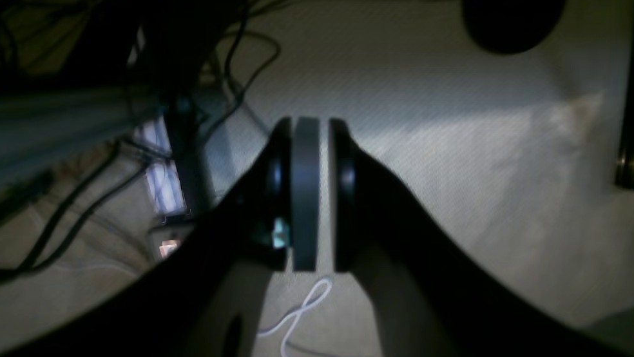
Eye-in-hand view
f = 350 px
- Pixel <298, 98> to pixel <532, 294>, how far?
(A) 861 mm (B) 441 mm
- (A)
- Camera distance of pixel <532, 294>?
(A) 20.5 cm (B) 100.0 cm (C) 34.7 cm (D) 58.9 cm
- (B)
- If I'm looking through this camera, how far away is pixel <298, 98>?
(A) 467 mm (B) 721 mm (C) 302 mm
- (B)
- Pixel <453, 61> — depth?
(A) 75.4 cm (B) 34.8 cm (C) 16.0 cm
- (A)
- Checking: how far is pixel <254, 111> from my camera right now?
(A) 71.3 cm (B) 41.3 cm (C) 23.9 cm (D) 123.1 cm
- (A)
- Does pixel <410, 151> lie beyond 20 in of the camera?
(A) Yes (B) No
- (A)
